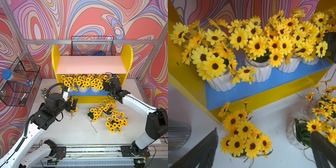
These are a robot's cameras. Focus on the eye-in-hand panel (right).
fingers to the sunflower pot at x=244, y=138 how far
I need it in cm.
Approx. 13.5 cm.
